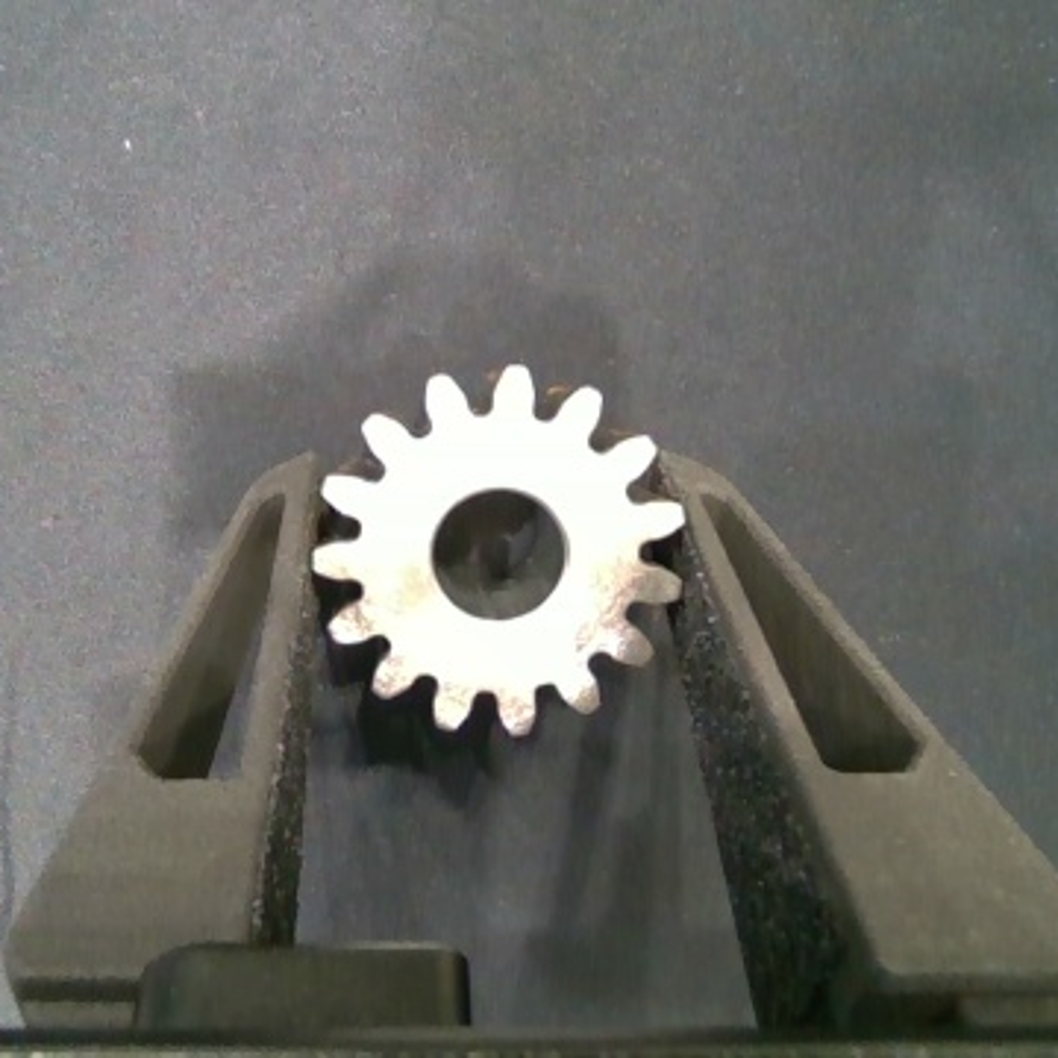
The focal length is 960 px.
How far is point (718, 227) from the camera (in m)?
0.127
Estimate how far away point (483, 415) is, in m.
0.112
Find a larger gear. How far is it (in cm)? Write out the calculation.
Pixel: (495, 454)
Endpoints: (488, 692), (515, 364)
Apparent span = sqrt((515 - 488)^2 + (692 - 364)^2) = 329 px
Physical span: about 3.8 cm
Depth = focal length * physical span / apparent span = 960 * 3.8 / 329 = 11.1 cm
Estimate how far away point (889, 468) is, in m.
0.131
